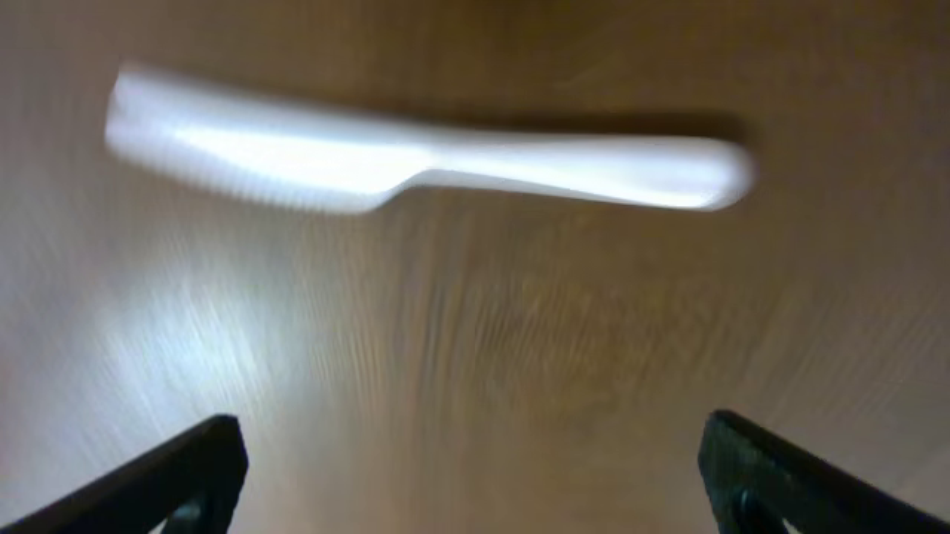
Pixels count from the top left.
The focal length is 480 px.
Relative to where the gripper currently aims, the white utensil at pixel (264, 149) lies 6 cm to the left and 4 cm up.
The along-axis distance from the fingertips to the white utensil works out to 6 cm.
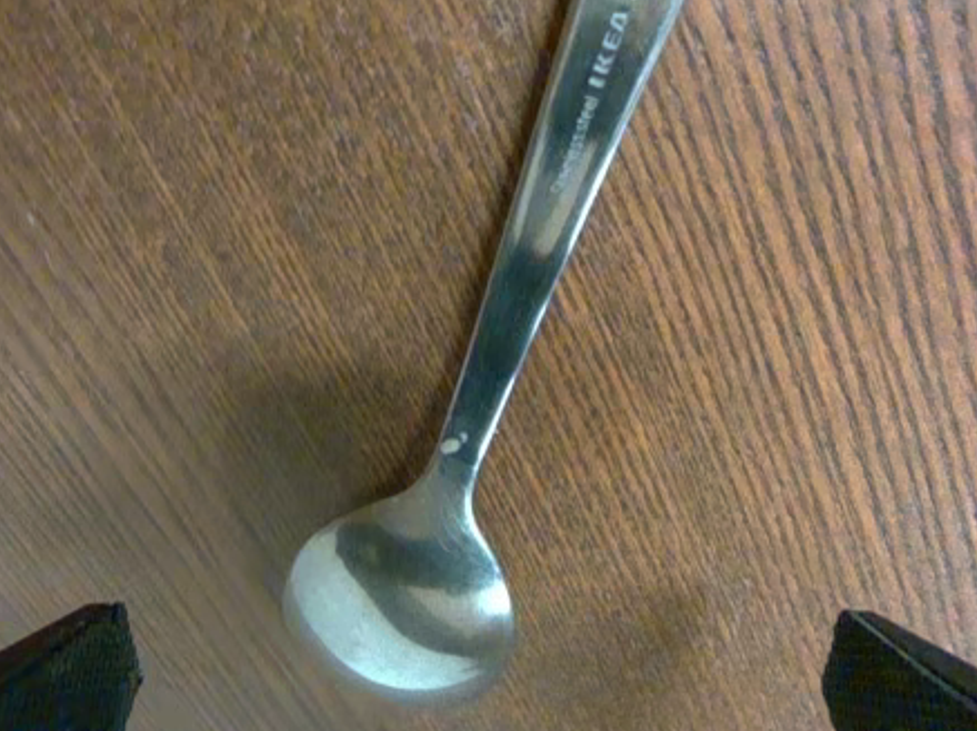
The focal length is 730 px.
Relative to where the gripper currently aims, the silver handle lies 2 cm to the right and 8 cm up.
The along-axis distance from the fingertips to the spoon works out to 4 cm.
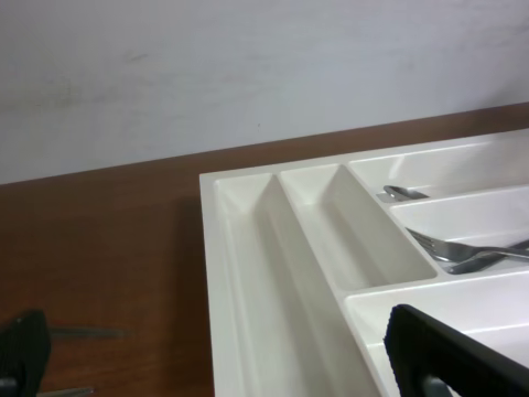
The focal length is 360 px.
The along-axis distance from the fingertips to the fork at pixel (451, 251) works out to 21 cm.
